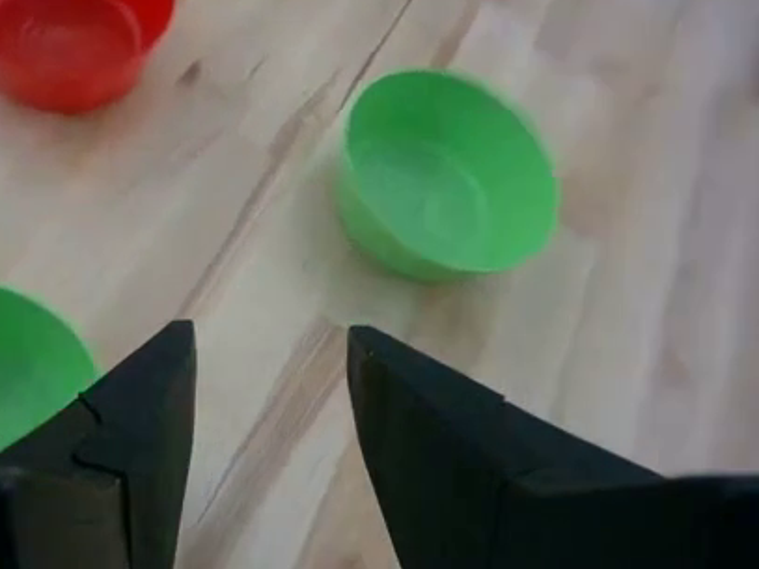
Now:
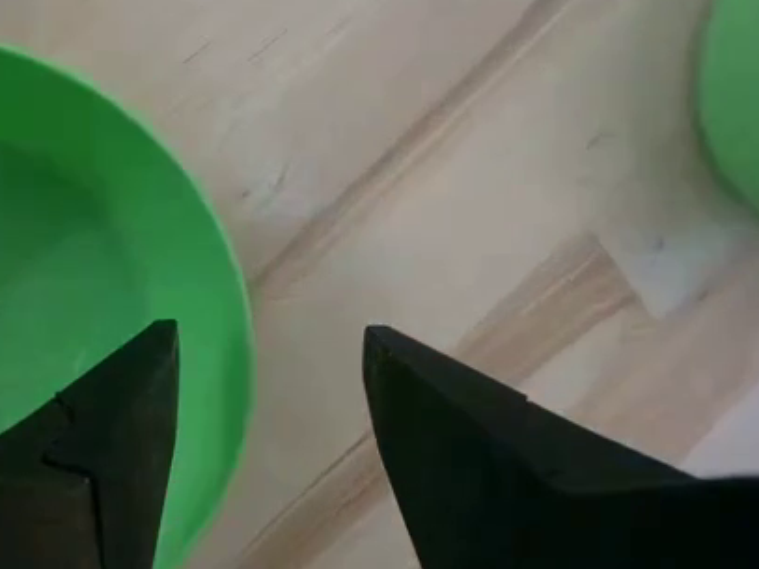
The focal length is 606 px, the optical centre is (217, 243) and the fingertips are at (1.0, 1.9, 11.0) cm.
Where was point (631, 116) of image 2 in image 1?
[319, 248]
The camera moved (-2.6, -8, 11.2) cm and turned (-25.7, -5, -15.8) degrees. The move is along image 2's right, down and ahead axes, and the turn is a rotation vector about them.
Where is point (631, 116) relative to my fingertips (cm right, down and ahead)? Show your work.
Match in image 1: (319, 248)
Lens distortion: small
Without the rotation = (319, 248) rotated by (25.7, 5, 15.8) degrees = (422, -1)
Disparity in x = 422 - 631 = -209 px
Pixels from centre = 422 - 217 = 205 px
Depth = (focal length · move right - pixels from centre · move ahead) / disparity = (606 · (-2.6) - 205 · 11.2) / (-209) = (-1575.6 - 2296) / (-209) = -3871.6 / (-209) = 18.5 cm
Right of the camera ≈ 12.8 cm
Down from the camera ≈ -4.0 cm
Offset = (right, down, depth) - fingertips = (12.8, -4.0, 18.5) - (1.0, 1.9, 11.0) = (11.8, -5.9, 7.5) cm
Is that point where the fingertips would close? no
